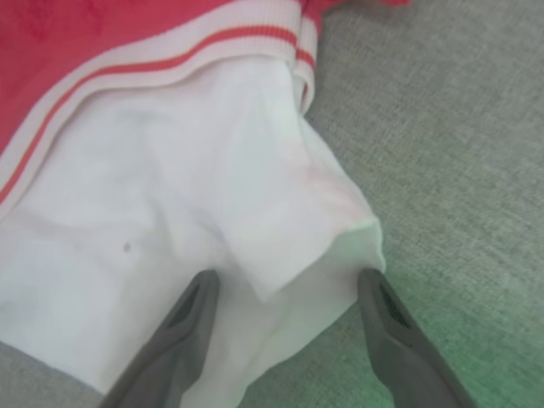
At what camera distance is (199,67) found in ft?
0.34

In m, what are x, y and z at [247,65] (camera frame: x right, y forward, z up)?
(-0.007, 0.099, 0.038)

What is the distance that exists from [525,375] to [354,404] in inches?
1.81

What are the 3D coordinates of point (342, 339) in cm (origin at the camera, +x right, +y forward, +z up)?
(2.0, 10.0, -4.0)

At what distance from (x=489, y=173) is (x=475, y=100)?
0.068 feet

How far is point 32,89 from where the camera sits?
11.7 centimetres

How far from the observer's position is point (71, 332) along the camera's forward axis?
0.352 feet

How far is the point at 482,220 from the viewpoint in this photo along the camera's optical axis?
9.1cm

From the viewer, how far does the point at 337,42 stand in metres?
0.10

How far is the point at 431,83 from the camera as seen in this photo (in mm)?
97

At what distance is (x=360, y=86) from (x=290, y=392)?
94mm

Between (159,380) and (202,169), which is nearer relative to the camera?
(159,380)

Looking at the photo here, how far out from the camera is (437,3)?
0.10 m

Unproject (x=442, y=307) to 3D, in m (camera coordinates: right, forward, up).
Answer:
(0.045, 0.090, -0.028)

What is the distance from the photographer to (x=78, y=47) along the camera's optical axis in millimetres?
114

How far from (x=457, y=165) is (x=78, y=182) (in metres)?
0.11

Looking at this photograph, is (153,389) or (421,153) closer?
(153,389)

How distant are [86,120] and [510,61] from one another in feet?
0.41

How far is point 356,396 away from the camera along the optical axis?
10.0 cm
